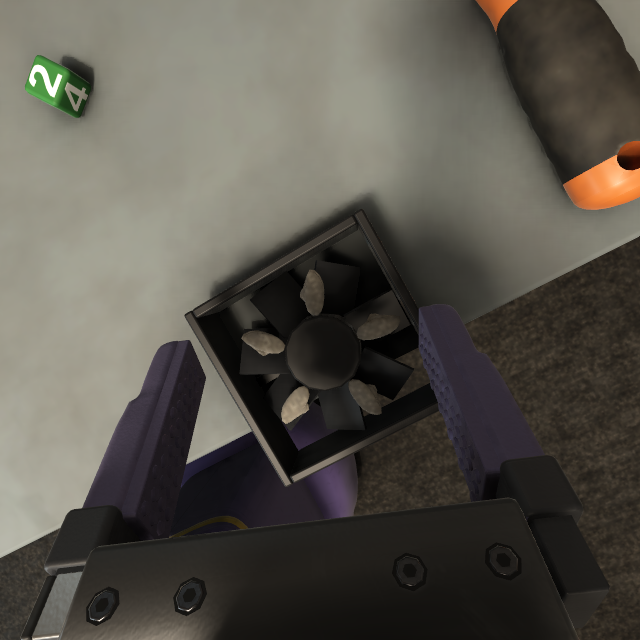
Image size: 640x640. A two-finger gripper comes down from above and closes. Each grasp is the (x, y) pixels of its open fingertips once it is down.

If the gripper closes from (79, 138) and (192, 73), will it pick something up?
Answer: No

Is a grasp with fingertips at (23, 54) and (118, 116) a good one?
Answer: Yes

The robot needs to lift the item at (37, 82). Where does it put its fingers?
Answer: [[14, 123], [126, 67]]

